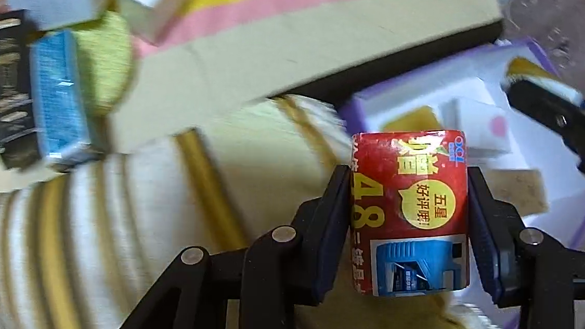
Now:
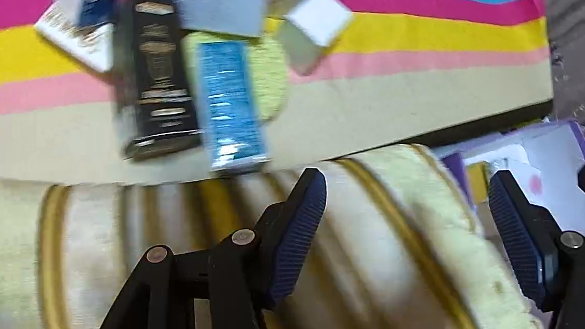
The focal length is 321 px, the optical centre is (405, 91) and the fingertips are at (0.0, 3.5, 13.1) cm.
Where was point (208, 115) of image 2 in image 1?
[41, 111]
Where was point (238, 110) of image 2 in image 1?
[62, 100]
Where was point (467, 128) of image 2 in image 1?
[378, 66]
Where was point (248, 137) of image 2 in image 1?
[72, 125]
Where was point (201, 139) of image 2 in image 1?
[38, 136]
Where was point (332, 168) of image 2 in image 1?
[161, 143]
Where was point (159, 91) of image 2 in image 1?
[5, 99]
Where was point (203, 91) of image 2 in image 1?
[38, 89]
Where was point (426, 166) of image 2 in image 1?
[287, 122]
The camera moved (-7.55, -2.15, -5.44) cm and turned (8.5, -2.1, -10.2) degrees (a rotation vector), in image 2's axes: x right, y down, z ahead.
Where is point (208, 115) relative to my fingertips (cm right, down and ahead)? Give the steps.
Match in image 1: (41, 111)
Lens distortion: too large to triangulate
Depth by eye ≈ 13.5 cm
Right of the camera ≈ -9.6 cm
Down from the camera ≈ 1.2 cm
Offset = (right, down, depth) - fingertips = (-9.6, 1.2, 13.5) - (0.0, 3.5, 13.1) = (-9.6, -2.3, 0.4) cm
Between the fingers? no
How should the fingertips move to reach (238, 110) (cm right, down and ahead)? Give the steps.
Match in image 1: (62, 100)
Lens distortion: too large to triangulate
Depth by eye ≈ 14.4 cm
Right of the camera ≈ -8.3 cm
Down from the camera ≈ 1.0 cm
Offset = (right, down, depth) - fingertips = (-8.3, 1.0, 14.4) - (0.0, 3.5, 13.1) = (-8.3, -2.5, 1.3) cm
Between the fingers? no
